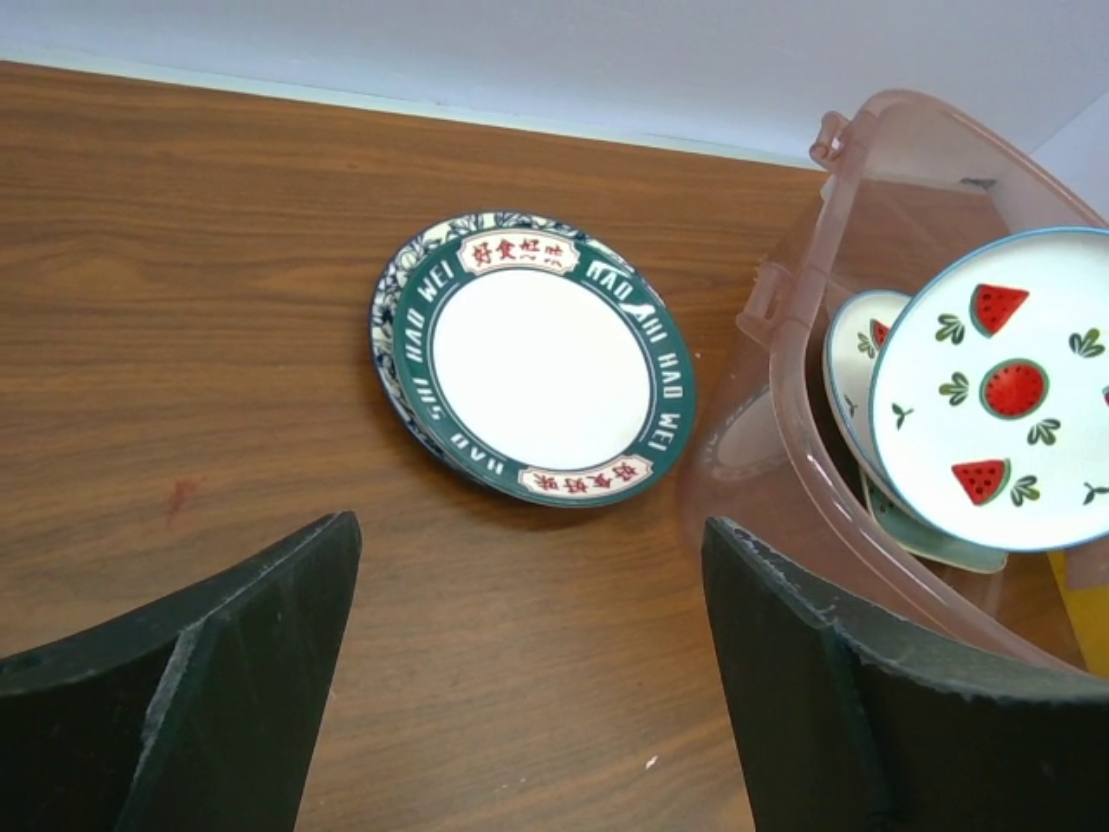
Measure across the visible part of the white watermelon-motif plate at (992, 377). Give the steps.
True span ≈ 19.7 cm
Edge pixels: (989, 247), (989, 545)
Span in pixels = 545 − 247 = 298 px
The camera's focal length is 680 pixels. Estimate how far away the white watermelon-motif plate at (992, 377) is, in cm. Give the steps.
Distance = focal length × true span / span in pixels = 680 × 19.7 / 298 = 45.0 cm
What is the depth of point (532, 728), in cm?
35.0
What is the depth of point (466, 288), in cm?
43.7
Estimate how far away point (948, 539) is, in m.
0.469
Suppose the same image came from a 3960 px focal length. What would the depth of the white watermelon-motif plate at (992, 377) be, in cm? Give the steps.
Distance = focal length × true span / span in pixels = 3960 × 19.7 / 298 = 261.8 cm
